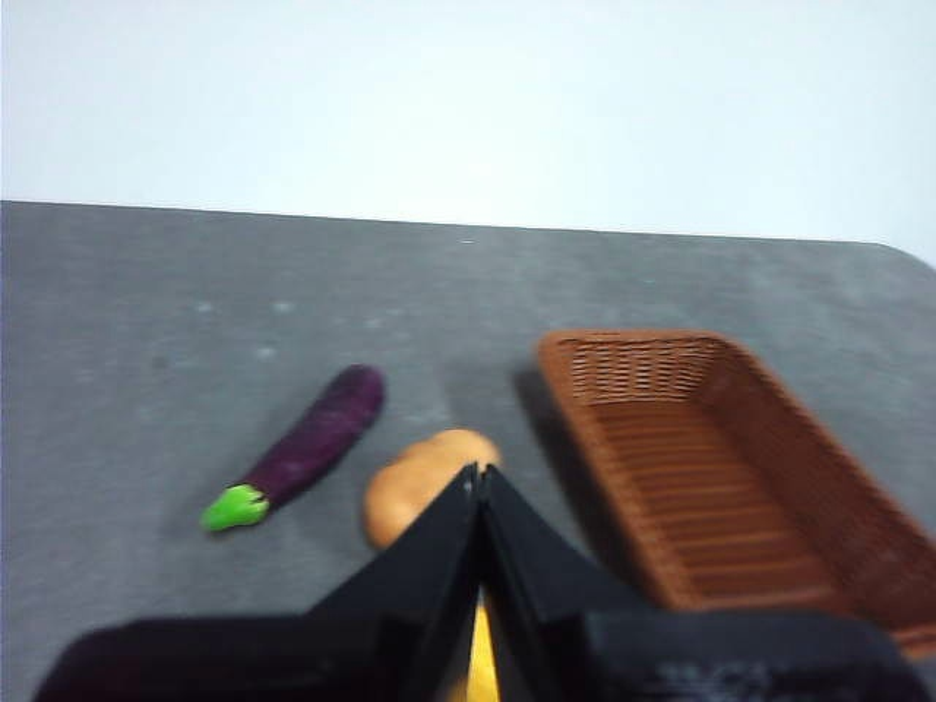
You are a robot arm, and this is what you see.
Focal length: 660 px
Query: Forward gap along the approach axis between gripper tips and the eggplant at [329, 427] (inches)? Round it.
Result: Still 11 inches.
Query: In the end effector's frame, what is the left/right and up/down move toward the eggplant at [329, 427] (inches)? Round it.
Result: Move 4 inches left and 5 inches down.
